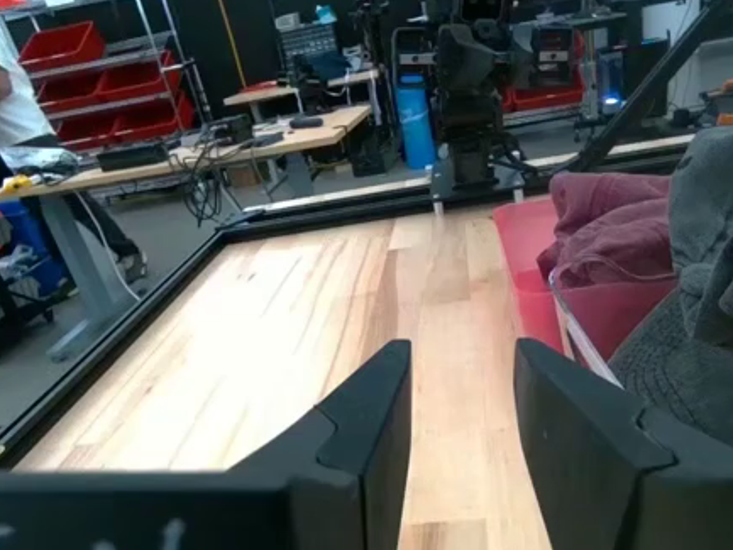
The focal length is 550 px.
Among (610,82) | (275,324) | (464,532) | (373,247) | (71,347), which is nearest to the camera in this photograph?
(464,532)

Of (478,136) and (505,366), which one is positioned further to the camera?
(478,136)

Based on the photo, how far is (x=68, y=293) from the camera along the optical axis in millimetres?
3674

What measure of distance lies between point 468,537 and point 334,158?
3.104 meters

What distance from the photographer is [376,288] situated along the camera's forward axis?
1.911 feet

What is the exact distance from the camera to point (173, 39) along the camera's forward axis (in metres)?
5.083

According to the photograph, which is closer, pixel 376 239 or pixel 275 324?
pixel 275 324

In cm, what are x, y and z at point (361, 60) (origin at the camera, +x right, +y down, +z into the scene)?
(-3.6, -188.4, 480.5)

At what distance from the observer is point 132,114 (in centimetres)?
518.3

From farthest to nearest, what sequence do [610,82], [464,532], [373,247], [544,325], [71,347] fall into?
[610,82]
[71,347]
[373,247]
[544,325]
[464,532]

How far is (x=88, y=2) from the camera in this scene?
200.34 inches

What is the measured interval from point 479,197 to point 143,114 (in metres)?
5.128

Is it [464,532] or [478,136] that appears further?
[478,136]

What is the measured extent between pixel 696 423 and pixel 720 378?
0.025 meters

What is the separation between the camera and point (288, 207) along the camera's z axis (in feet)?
2.895

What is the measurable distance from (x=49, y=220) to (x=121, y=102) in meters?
2.558

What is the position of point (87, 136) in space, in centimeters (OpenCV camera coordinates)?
(-257.8, -129.1, 530.2)

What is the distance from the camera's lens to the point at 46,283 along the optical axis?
3.594 metres

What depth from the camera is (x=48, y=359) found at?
295.3 cm

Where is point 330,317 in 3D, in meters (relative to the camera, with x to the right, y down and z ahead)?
(-0.034, 0.042, 0.546)

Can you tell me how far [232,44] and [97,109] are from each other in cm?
136.1

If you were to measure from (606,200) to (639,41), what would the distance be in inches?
162.73

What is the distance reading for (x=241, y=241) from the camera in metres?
0.837
